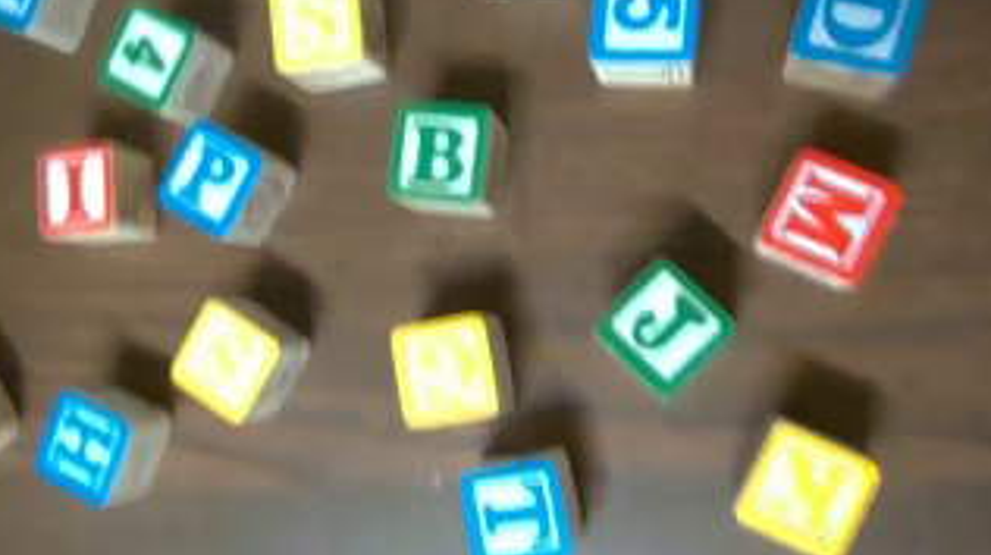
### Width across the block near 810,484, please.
Just about 3.2 cm.

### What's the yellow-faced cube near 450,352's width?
About 3.5 cm.

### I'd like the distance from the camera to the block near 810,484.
About 28.1 cm.

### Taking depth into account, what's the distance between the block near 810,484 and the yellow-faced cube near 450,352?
10.9 cm

